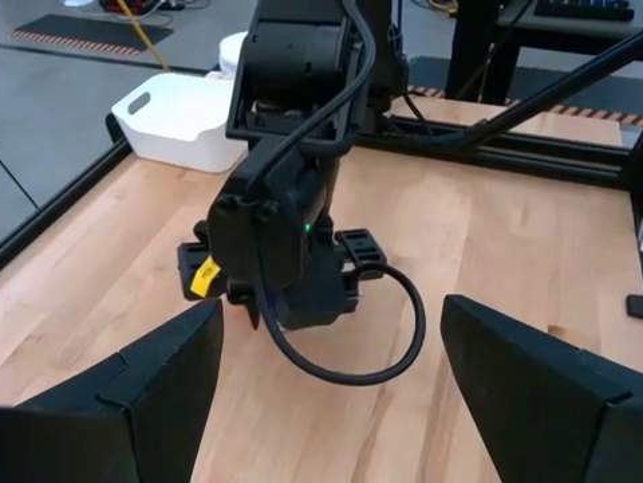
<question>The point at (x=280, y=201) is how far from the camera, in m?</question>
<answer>0.232 metres</answer>
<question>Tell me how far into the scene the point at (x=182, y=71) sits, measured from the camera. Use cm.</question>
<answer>282.7 centimetres</answer>
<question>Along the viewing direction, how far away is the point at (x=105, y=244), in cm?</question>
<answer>55.2 centimetres</answer>
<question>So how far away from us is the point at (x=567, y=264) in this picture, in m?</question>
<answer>0.507 metres</answer>
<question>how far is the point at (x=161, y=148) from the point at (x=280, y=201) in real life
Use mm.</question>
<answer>488 millimetres</answer>
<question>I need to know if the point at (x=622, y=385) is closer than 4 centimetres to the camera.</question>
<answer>nope</answer>
